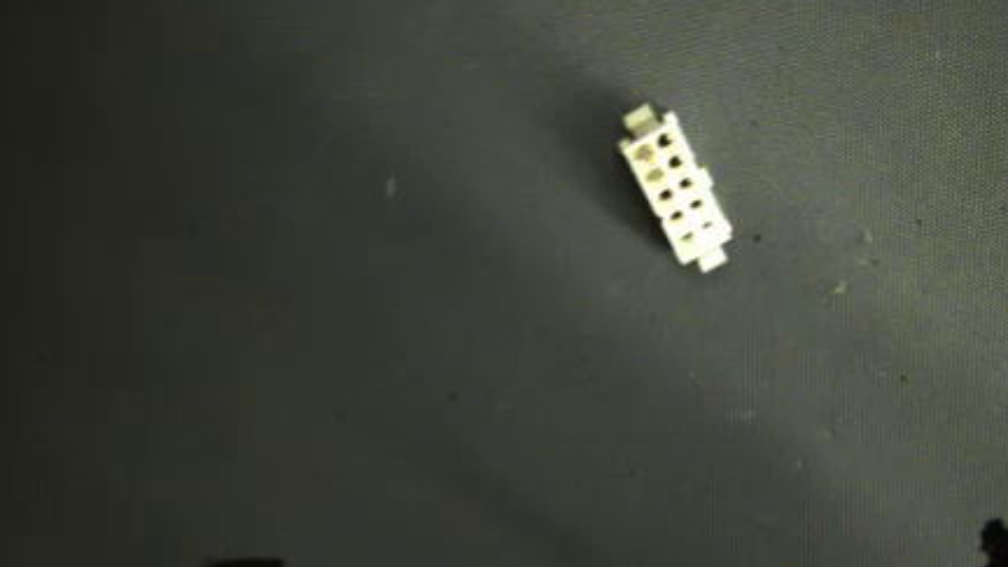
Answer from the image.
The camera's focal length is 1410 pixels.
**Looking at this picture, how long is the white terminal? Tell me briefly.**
Around 0.029 m, longest side.

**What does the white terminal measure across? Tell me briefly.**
It's about 0.011 m across.

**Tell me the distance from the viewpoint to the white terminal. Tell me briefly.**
About 0.229 m from the camera.

